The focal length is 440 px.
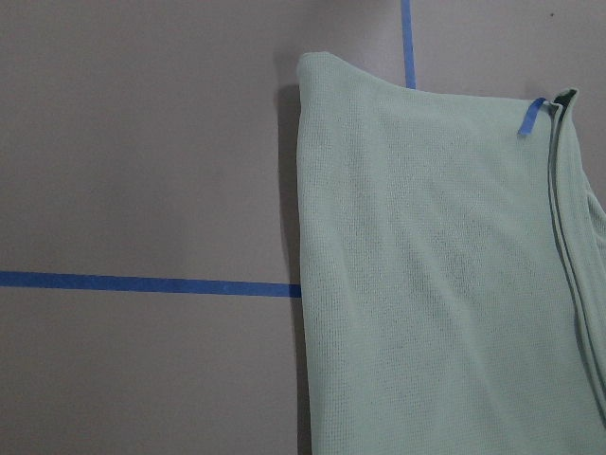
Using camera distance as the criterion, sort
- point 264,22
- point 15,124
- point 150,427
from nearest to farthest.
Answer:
point 150,427, point 15,124, point 264,22

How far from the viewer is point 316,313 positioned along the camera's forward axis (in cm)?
33.0

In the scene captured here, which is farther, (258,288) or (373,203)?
(373,203)

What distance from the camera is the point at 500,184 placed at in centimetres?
41.2

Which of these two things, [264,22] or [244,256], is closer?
[244,256]

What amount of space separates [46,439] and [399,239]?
286mm

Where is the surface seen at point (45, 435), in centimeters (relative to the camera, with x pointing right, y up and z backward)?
(-16.2, -12.9, -27.5)

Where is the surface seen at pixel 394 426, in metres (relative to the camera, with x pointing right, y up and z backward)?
(0.068, -0.146, -0.328)

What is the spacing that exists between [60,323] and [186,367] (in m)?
0.088

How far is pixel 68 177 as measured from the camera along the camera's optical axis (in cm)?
31.8

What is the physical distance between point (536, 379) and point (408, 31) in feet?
1.114

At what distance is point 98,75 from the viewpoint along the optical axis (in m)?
0.342

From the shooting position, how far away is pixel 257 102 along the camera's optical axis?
0.371 m

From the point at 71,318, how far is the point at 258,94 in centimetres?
22.5

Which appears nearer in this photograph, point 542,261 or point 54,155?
point 54,155

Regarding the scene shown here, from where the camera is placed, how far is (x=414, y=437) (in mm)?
330

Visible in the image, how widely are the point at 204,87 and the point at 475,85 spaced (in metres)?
0.266

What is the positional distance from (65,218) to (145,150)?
0.075 metres

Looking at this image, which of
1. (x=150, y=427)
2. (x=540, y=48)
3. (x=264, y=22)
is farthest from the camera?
(x=540, y=48)

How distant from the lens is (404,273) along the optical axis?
361mm

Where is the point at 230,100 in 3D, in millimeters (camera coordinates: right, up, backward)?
(-60, 107, -365)

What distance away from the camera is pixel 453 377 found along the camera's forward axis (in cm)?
34.9

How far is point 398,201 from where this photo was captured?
378 millimetres
